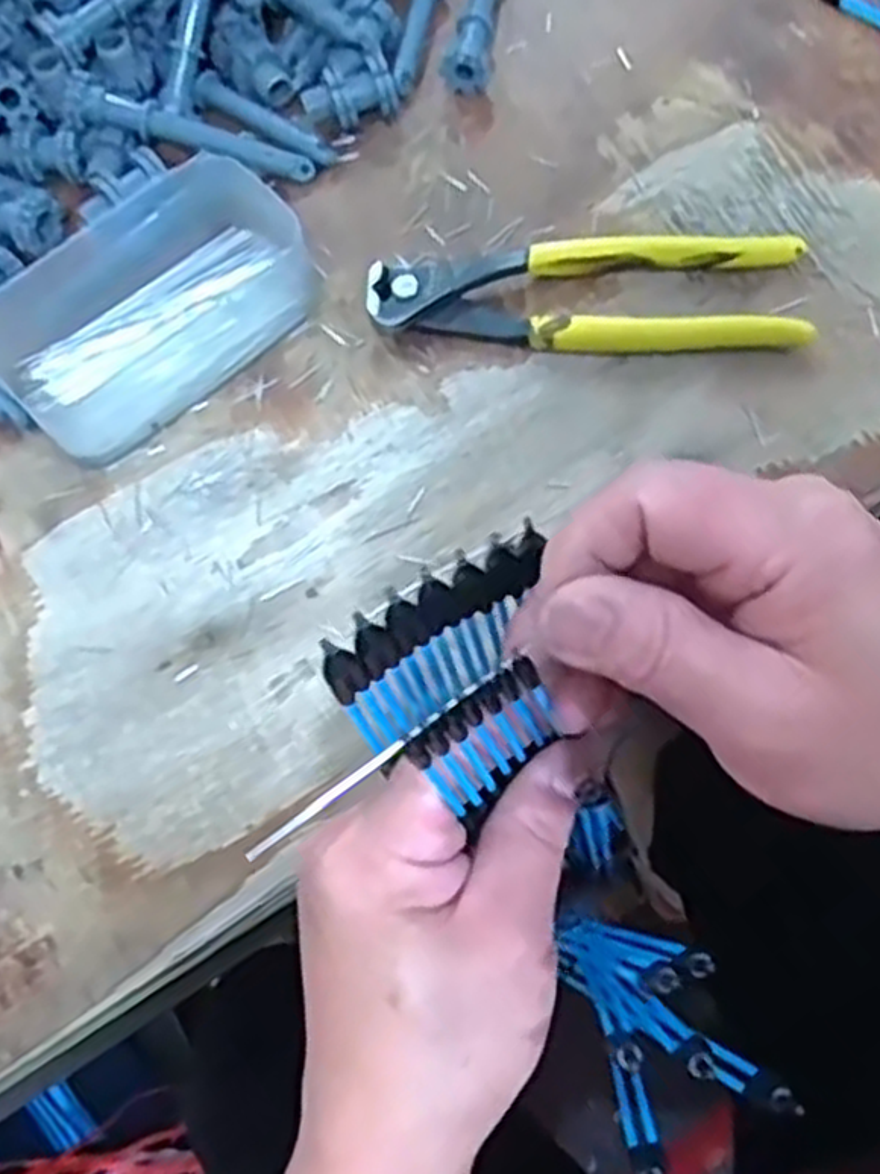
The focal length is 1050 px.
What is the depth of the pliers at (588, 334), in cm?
39.4
